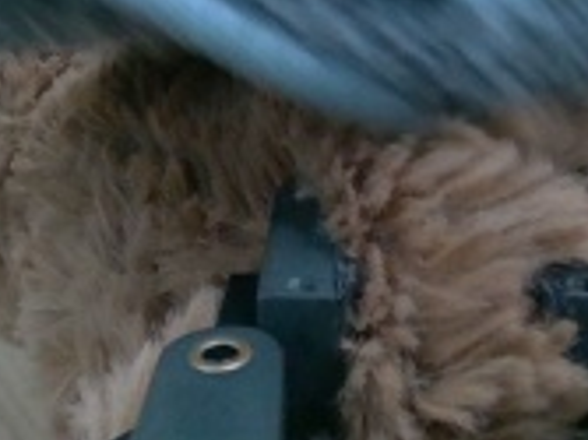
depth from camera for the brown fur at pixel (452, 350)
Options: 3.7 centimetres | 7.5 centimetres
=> 7.5 centimetres
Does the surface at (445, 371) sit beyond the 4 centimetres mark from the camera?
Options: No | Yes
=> Yes
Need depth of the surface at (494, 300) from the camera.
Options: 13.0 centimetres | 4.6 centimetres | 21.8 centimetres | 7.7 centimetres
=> 7.7 centimetres
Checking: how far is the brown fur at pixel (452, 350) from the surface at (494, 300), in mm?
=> 7 millimetres
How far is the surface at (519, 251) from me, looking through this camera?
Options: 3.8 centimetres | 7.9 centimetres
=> 7.9 centimetres
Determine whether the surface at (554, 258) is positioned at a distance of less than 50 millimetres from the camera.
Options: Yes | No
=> No
